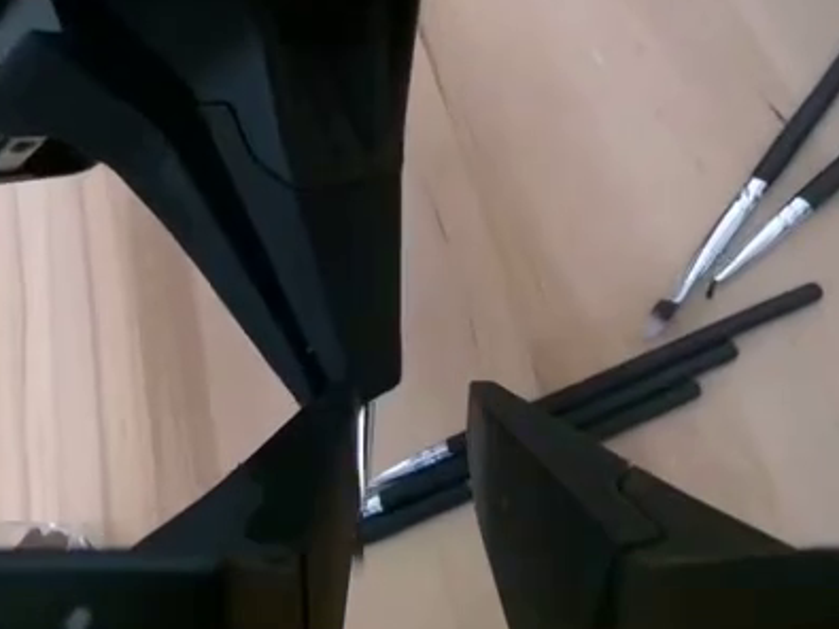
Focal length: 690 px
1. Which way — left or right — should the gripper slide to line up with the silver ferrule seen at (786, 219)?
right
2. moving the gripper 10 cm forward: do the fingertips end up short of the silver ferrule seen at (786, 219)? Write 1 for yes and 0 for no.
0
